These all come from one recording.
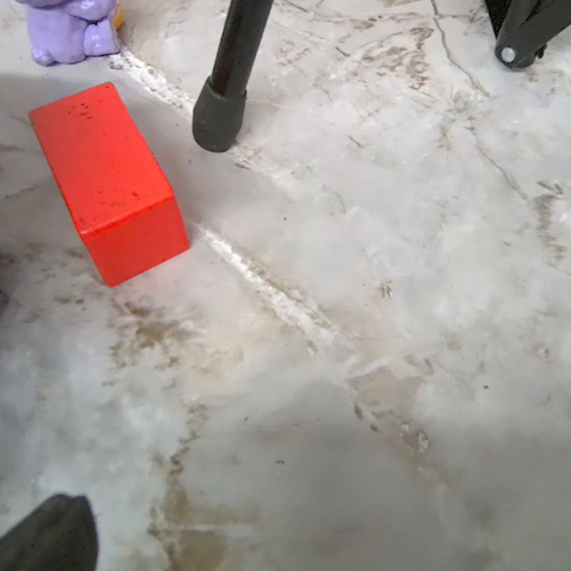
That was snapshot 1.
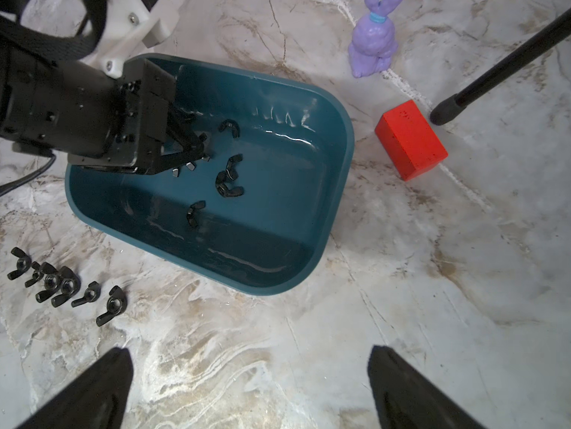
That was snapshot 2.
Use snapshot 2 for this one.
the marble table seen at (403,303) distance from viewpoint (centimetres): 22.0
